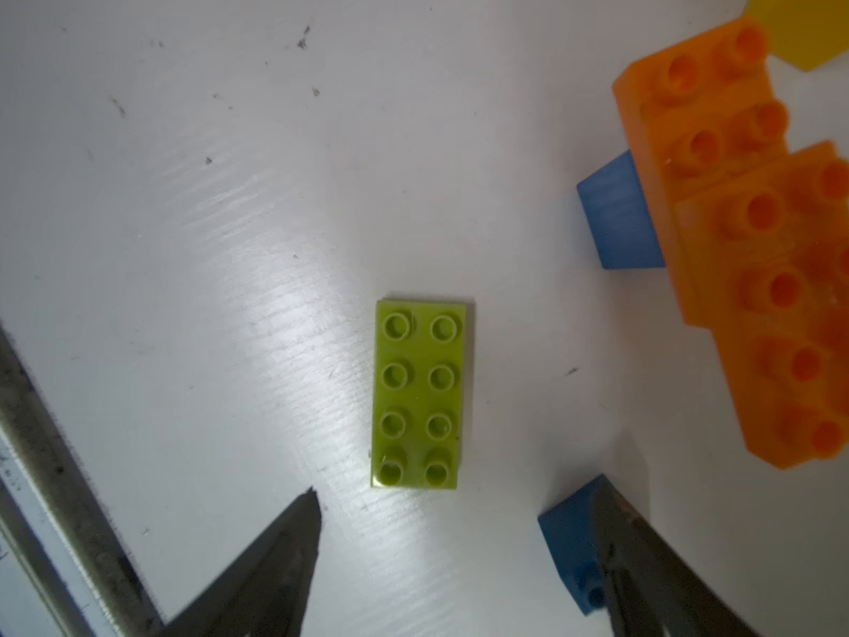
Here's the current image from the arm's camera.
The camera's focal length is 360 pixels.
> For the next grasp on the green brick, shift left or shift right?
left
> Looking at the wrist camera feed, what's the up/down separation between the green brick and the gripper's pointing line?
up 9 mm
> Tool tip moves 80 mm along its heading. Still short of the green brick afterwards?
no
